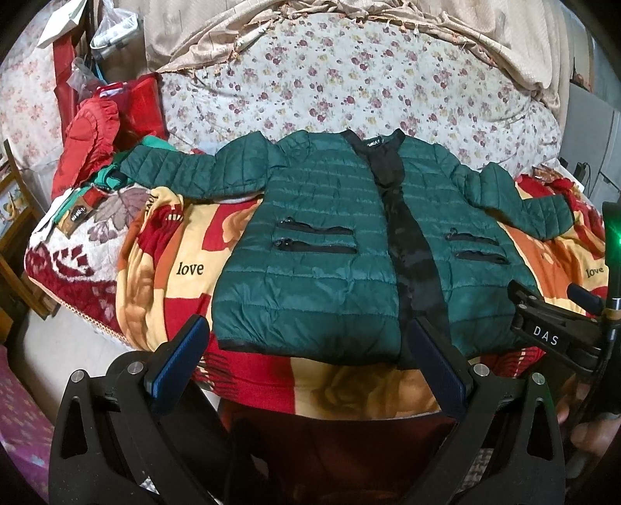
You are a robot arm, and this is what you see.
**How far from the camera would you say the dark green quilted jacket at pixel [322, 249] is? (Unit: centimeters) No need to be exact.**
Its depth is about 31cm.

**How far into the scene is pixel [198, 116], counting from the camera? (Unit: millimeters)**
610mm, roughly.

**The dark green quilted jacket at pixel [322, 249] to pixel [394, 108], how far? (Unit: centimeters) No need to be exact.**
About 53cm, straight-line.

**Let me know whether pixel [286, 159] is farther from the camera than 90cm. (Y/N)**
N.

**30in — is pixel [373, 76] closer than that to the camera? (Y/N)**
Y.

